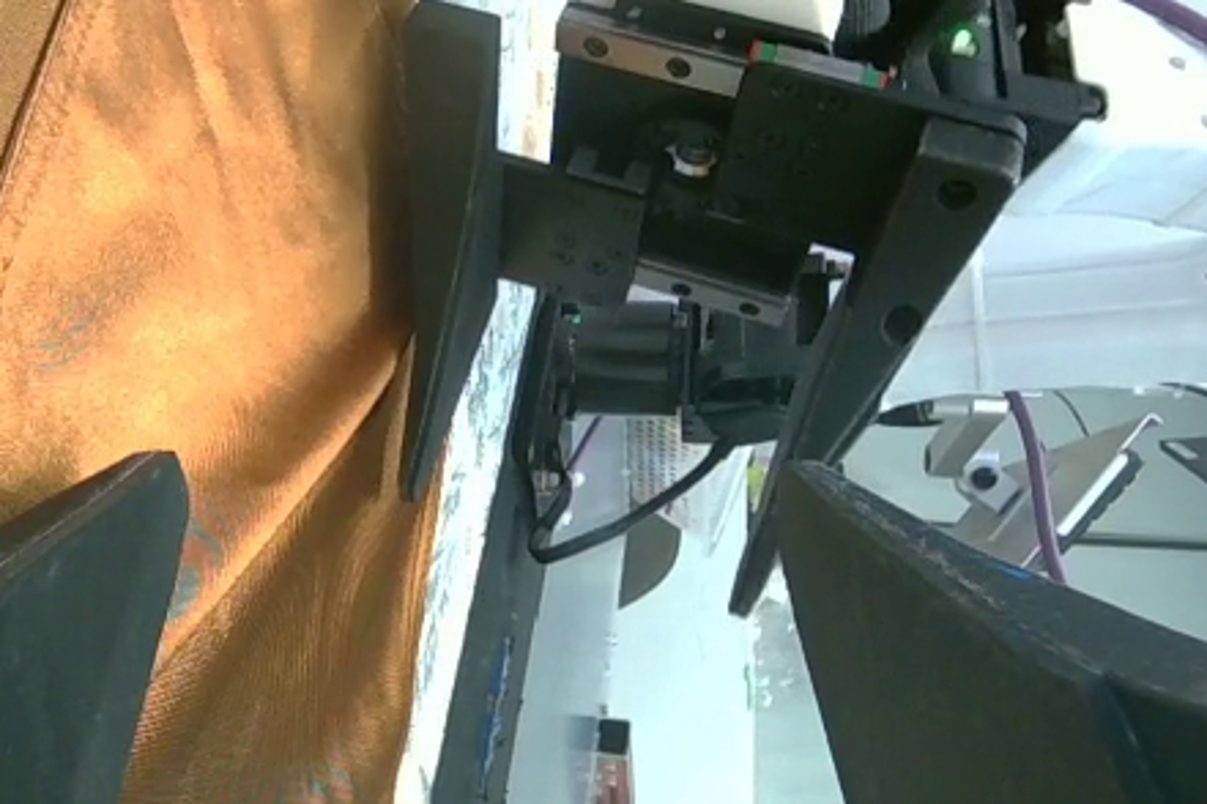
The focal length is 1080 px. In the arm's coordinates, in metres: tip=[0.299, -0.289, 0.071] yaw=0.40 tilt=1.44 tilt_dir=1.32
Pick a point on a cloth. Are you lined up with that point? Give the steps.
Cloth: pixel (108, 231)
Spot straight below the gripper: (123, 468)
Offset right in the picture ≈ -0.005 m
Offset up in the picture ≈ 0.036 m
Picture right, in the arm's axes = (cos(yaw), sin(yaw)) = (cos(0.40), sin(0.40)) = (0.921, 0.389)
Picture up, in the arm's axes = (-sin(yaw), cos(yaw)) = (-0.389, 0.921)
Move = offset right × picture right + offset up × picture up = -0.005 × (0.921, 0.389) + 0.036 × (-0.389, 0.921) = (-0.019, 0.031) m
New position = tip + move = (0.299, -0.289) + (-0.019, 0.031) = (0.280, -0.258) m
Distance to move = √((-0.019)² + 0.031²) = 0.036 m
Lined up (within 0.02 m)? 0.036 ≥ 0.02, so no
